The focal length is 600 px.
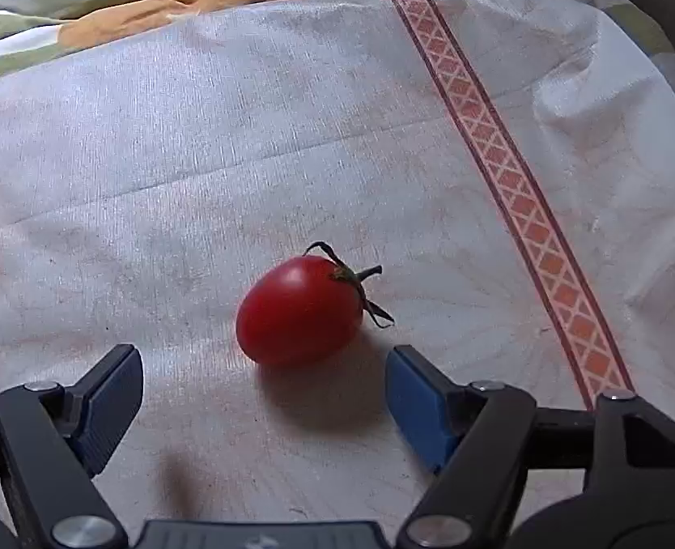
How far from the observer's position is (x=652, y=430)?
0.082 metres

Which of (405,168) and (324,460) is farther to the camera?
(405,168)

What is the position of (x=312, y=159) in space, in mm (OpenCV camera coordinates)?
(-9, -43, 221)

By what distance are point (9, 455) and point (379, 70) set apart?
215 millimetres

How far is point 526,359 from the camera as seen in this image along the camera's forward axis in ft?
0.564

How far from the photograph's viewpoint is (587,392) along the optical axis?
16.4cm

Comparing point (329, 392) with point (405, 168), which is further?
point (405, 168)

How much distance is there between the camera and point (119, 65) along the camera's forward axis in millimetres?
267

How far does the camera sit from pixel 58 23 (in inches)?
23.98

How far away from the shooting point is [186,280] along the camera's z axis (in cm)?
19.6

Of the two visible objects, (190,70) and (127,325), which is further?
(190,70)

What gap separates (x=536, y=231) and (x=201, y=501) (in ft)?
0.440

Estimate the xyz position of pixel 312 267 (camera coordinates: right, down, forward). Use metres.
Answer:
(-0.007, -0.002, 0.166)

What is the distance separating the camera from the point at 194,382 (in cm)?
17.6

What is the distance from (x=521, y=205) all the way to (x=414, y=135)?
0.050 meters

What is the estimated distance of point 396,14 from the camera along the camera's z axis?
252mm

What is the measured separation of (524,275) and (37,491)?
159mm
